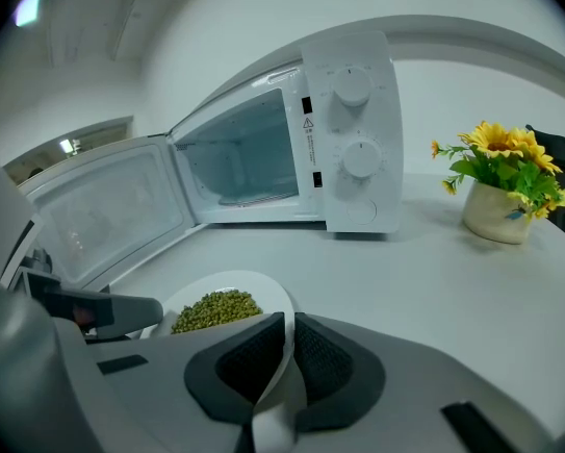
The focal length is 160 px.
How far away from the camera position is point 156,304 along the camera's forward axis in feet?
0.435

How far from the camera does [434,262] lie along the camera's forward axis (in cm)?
13.2

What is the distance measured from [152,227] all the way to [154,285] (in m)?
0.146

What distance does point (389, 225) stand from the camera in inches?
6.70

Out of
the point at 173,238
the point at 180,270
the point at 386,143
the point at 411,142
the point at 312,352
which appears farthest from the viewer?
the point at 411,142

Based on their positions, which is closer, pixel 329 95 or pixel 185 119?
pixel 329 95

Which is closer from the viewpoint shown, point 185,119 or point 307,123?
point 307,123

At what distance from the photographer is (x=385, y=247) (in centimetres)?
18.1

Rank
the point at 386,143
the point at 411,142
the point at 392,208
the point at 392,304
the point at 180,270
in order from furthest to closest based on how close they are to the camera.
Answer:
1. the point at 411,142
2. the point at 180,270
3. the point at 392,208
4. the point at 386,143
5. the point at 392,304

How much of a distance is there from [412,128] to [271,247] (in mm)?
876

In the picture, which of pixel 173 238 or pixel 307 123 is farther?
pixel 173 238

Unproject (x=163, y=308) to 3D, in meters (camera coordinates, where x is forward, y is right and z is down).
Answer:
(0.137, -0.131, 0.088)

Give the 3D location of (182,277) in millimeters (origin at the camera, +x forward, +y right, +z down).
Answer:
(215, -155, 77)

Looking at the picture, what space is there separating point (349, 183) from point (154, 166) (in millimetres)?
382

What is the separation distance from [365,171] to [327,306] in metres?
0.138

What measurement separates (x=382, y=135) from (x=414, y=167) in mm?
772

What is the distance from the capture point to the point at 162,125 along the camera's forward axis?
1390 mm

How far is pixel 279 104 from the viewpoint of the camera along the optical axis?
0.757 feet

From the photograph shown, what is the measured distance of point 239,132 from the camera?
397 millimetres

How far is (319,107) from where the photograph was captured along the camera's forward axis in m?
0.147

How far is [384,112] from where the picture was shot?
12.2 centimetres

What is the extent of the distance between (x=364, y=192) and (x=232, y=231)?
0.888ft

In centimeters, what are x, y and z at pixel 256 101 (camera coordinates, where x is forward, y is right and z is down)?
(20.7, -4.2, -19.3)
